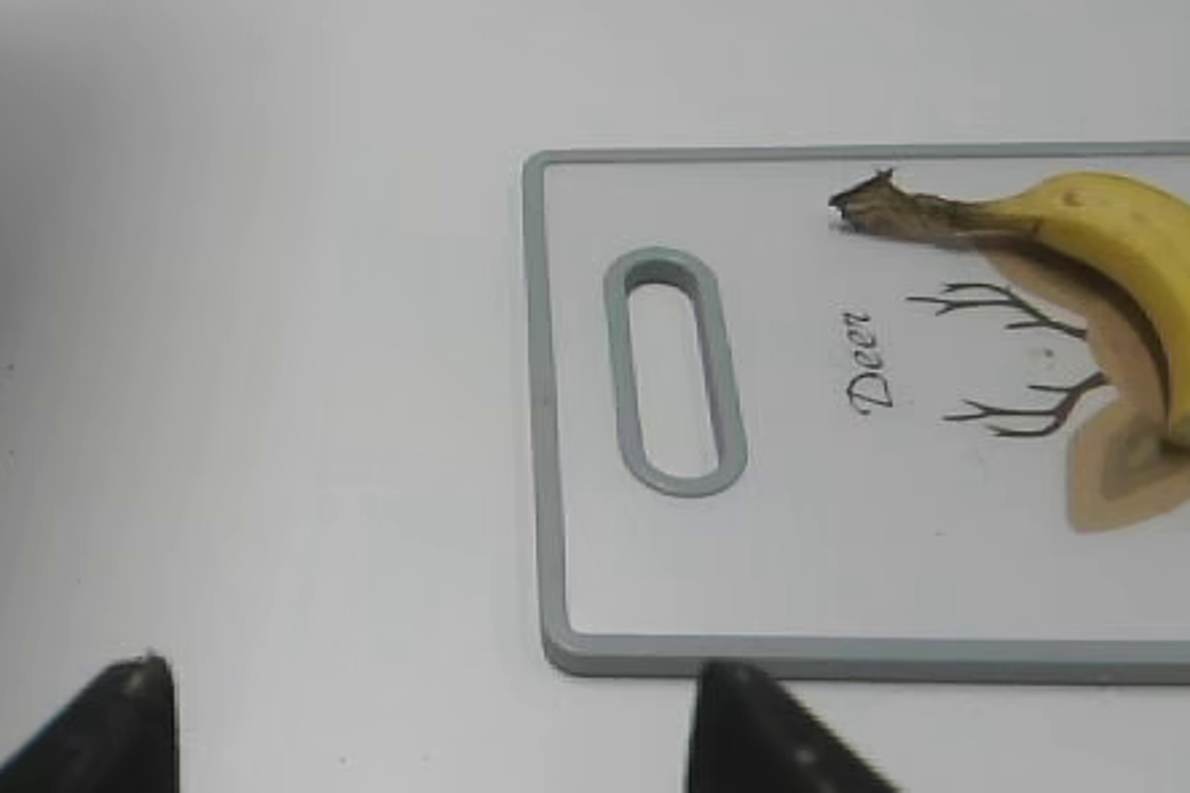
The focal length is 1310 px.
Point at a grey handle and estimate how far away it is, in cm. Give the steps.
Location: (676, 269)
Endpoints: (614, 382), (730, 363)
Size in the image = √((730 − 614)² + (382 − 363)²) = 118 px
Physical size ≈ 4.0 cm
Depth = focal length × physical size ÷ size in the image = 1310 × 4.0 ÷ 118 = 44.4 cm
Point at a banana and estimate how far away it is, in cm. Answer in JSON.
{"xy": [1116, 223], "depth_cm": 44.3}
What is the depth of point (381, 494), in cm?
42.1
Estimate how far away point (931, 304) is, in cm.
45.8
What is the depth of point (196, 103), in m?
0.556
